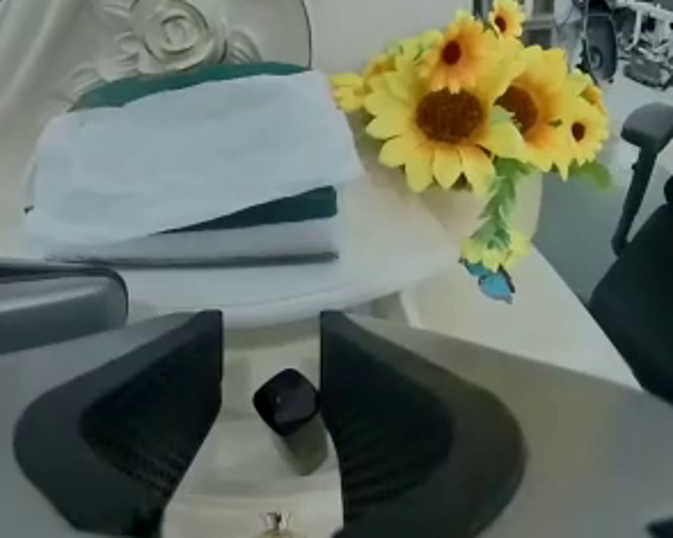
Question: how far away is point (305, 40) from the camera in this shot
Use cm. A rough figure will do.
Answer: ~18 cm

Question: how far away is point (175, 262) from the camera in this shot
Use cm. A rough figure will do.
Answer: ~15 cm

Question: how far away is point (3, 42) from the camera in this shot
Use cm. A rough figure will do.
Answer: ~12 cm

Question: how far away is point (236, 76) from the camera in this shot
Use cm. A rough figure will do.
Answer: ~13 cm

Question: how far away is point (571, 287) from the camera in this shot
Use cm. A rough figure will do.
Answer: ~27 cm

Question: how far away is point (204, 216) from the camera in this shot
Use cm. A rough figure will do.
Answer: ~13 cm

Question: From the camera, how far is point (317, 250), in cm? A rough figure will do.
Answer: ~15 cm

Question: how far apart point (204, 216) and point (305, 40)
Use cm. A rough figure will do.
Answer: ~13 cm

